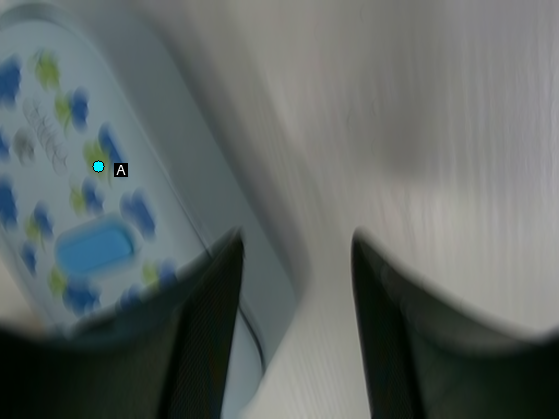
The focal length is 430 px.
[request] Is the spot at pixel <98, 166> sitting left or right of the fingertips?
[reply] left
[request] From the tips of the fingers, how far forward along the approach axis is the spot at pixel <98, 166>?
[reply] 3.0 centimeters
